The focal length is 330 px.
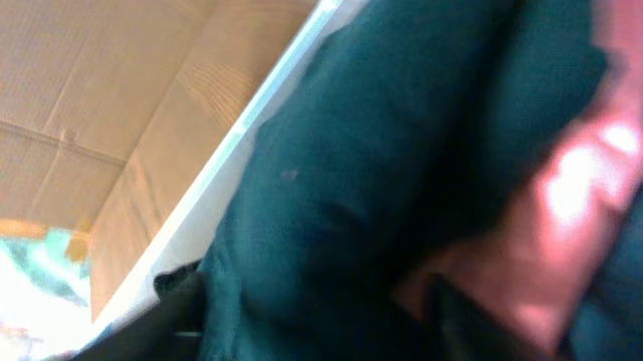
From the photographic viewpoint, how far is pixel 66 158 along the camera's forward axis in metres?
0.728

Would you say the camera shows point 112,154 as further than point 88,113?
Yes

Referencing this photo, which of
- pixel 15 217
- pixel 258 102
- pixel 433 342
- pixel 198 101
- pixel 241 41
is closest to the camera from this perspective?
pixel 433 342

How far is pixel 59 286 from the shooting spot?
858 millimetres

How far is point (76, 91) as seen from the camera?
2.235ft

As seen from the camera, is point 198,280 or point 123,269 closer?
point 198,280

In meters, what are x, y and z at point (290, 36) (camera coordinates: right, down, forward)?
(-0.038, -0.196, 0.446)

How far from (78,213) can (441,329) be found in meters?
0.947

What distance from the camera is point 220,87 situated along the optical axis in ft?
1.811

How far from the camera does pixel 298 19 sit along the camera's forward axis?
44.7cm

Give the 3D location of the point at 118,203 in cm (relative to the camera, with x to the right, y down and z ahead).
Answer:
(-45.5, 5.4, 73.4)

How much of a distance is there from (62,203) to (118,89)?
0.307 m

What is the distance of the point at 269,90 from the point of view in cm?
17.5

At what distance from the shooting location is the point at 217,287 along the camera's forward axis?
8.4 cm

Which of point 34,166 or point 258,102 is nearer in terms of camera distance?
point 258,102

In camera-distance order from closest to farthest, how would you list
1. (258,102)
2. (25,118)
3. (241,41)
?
(258,102), (241,41), (25,118)

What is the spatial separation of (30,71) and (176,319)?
2.643ft

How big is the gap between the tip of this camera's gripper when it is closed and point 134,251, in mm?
591

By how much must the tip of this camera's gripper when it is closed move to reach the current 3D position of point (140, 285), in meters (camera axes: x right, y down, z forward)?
(-0.117, 0.035, 0.117)

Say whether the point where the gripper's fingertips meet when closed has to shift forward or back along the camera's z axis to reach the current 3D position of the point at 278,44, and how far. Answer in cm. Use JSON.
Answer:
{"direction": "forward", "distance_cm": 36.9}

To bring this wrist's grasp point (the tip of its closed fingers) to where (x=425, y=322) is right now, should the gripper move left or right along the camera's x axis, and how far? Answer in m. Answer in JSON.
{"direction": "right", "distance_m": 0.028}

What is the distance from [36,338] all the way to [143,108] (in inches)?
28.16

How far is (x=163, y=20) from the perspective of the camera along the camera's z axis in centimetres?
69.7

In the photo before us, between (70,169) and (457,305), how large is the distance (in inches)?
35.52

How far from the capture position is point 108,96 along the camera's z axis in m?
0.712

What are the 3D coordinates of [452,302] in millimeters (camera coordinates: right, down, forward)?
(31, 29, 76)

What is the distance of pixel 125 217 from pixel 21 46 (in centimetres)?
37.0
